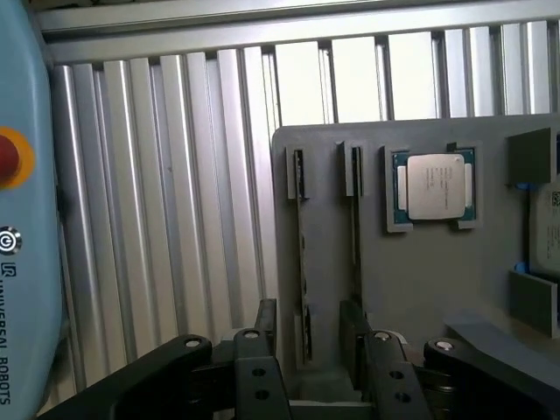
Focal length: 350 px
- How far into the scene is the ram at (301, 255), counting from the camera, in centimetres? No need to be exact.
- About 23 cm.
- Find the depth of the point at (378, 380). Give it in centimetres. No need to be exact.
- About 8 cm.
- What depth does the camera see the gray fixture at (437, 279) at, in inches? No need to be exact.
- About 9 in.
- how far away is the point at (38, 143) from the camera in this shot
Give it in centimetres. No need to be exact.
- About 21 cm.
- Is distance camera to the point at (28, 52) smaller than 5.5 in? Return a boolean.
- False
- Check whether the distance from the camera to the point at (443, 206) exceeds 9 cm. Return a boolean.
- True
